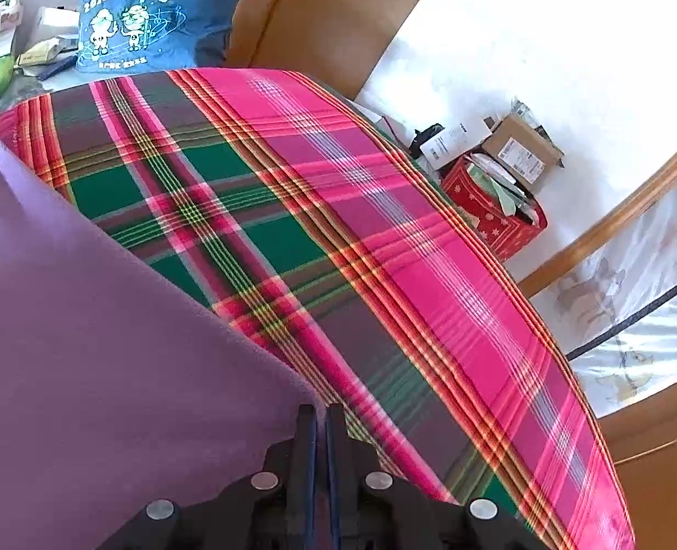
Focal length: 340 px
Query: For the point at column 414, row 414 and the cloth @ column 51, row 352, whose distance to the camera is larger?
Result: The point at column 414, row 414
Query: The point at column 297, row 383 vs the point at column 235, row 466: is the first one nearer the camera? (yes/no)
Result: No
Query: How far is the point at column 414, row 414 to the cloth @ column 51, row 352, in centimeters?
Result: Around 17.2 centimeters
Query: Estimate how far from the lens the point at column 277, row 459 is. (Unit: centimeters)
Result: Around 8.3 centimeters
